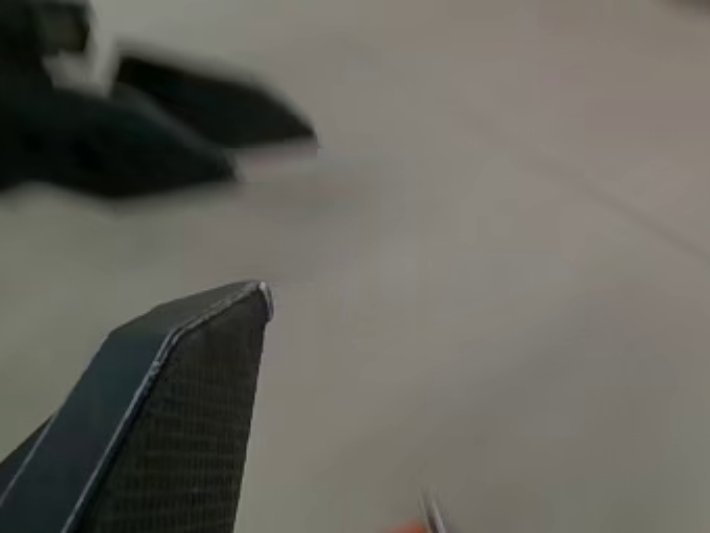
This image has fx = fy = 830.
**Which of the spot at pixel [57, 53] or the spot at pixel [163, 410] is the shorter distance from the camera?**
For the spot at pixel [57, 53] versus the spot at pixel [163, 410], closer to the camera is the spot at pixel [163, 410].

**For this image, determine the depth of the spot at pixel [9, 42].**
The spot at pixel [9, 42] has a depth from the camera of 10.4 inches.

**Which is more close to camera, the spot at pixel [42, 13] or the spot at pixel [176, 502]?**
Of the spot at pixel [42, 13] and the spot at pixel [176, 502], nearest the camera position is the spot at pixel [176, 502].

